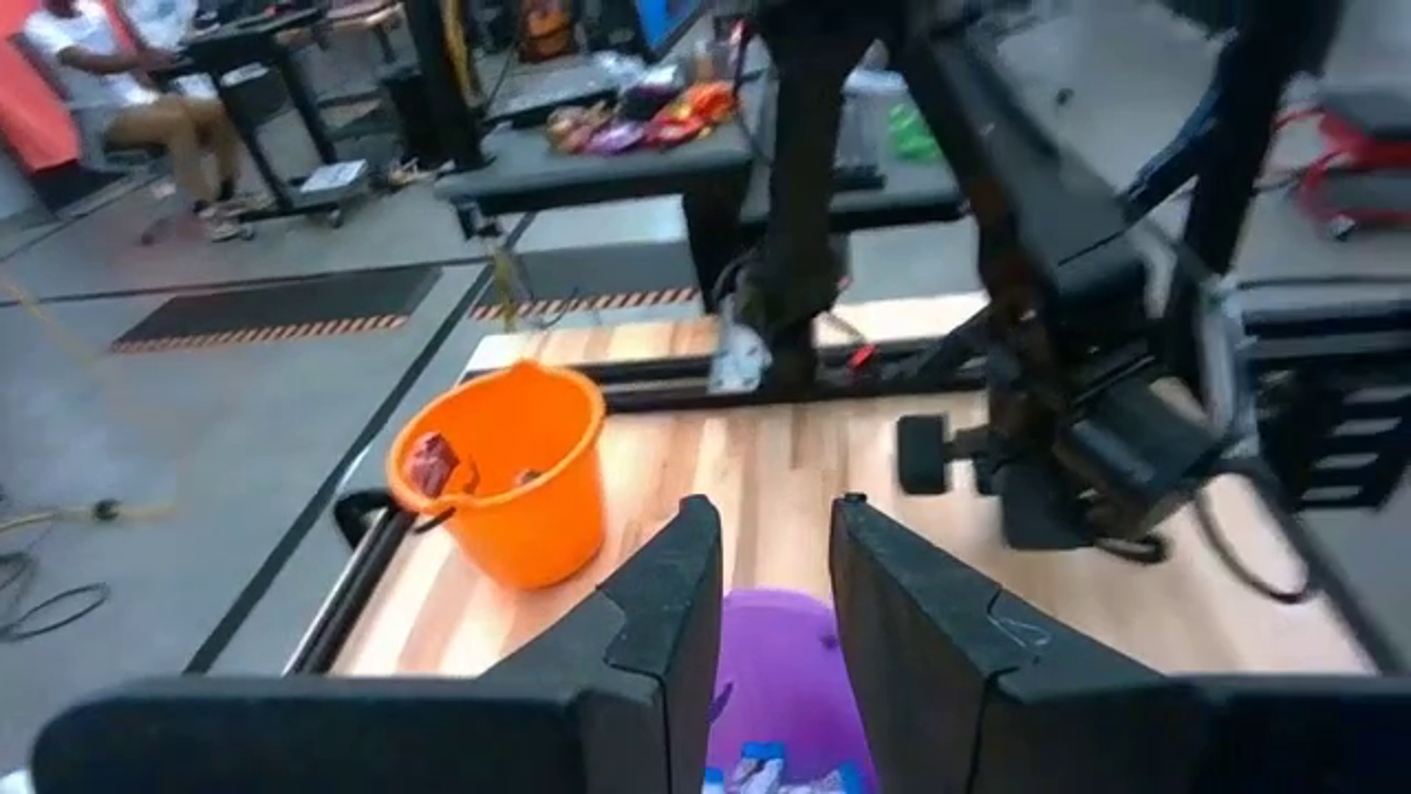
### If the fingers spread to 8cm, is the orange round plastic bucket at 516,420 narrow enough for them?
No

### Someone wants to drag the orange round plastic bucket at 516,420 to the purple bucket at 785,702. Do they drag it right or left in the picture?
Right

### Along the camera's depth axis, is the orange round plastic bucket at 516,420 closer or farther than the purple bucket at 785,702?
Farther

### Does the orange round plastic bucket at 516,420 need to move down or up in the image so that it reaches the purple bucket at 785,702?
Down

